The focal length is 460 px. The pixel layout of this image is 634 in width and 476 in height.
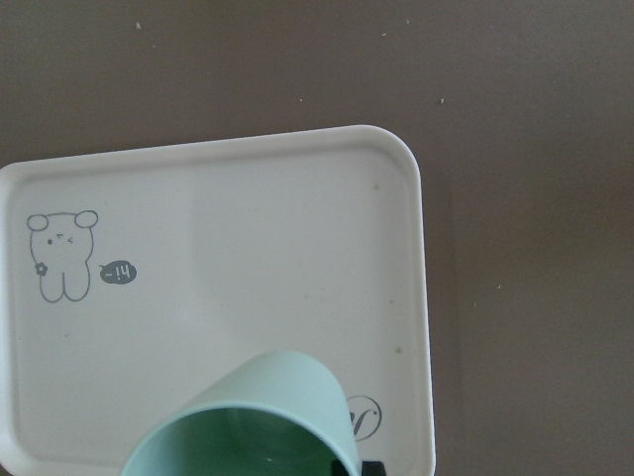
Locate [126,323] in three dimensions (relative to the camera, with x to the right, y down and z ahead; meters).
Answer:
(-0.129, 0.059, 0.309)

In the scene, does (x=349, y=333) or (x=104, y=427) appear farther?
(x=104, y=427)

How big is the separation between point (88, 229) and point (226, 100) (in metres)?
0.13

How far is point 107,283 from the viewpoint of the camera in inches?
12.31

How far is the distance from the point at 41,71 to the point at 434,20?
0.900 ft

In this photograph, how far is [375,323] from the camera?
0.27 meters

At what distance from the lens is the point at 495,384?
25.5cm

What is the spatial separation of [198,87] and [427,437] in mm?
257

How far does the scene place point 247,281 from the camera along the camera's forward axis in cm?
28.8

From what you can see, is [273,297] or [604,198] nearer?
[604,198]

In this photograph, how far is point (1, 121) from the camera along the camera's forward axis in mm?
337

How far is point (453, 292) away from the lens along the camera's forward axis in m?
0.26

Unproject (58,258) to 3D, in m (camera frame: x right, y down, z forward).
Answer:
(-0.182, 0.015, 0.322)

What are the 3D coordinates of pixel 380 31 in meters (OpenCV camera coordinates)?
(0.037, -0.121, 0.271)

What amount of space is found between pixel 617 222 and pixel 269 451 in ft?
0.70

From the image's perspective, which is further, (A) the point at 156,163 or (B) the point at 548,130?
(A) the point at 156,163

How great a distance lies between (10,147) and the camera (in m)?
0.34

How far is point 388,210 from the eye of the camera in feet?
0.88

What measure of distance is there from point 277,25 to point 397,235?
15.1cm

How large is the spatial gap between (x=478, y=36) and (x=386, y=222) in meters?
0.12

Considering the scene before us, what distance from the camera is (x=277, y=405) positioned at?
16.0cm
